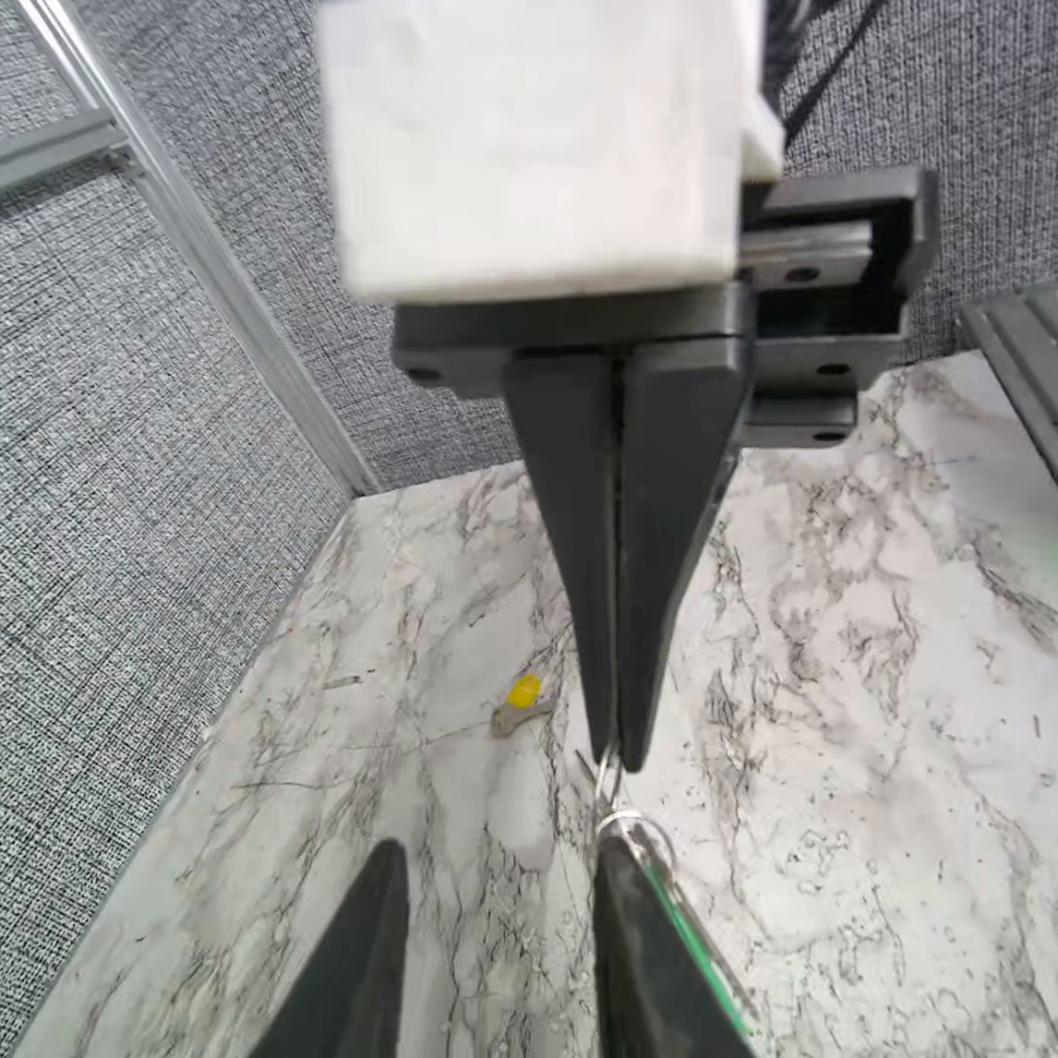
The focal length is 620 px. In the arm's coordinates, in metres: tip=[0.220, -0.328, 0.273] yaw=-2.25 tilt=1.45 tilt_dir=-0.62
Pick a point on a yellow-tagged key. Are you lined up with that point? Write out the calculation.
Yellow-tagged key: at (521, 699)
Spot straight below the gripper: below the image
Error right in the image ≈ -0.094 m
Error up in the image ≈ 0.268 m
Image right, in the arm's axes = (cos(yaw), sin(yaw)) = (cos(-2.25), sin(-2.25)) = (-0.628, -0.778)
Image up, in the arm's axes = (-sin(yaw), cos(yaw)) = (0.778, -0.628)
Move = error right * image right + error up * image up = -0.094 * (-0.628, -0.778) + 0.268 * (0.778, -0.628) = (0.268, -0.095) m
Target = tip + move = (0.220, -0.328) + (0.268, -0.095) = (0.488, -0.423) m
Distance to move = sqrt(0.268^2 + (-0.095)^2) = 0.284 m
Lined up (within 0.02 m)? 0.284 >= 0.02, so no
